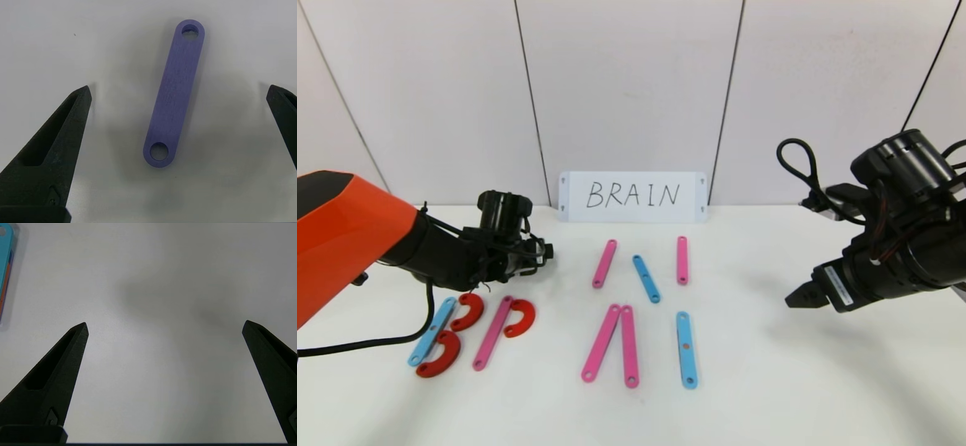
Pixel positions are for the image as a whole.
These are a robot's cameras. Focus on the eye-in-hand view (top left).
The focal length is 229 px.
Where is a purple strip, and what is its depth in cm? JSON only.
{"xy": [174, 93], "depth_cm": 12.9}
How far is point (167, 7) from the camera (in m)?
0.147
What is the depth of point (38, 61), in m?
0.140
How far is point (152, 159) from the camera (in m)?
0.123
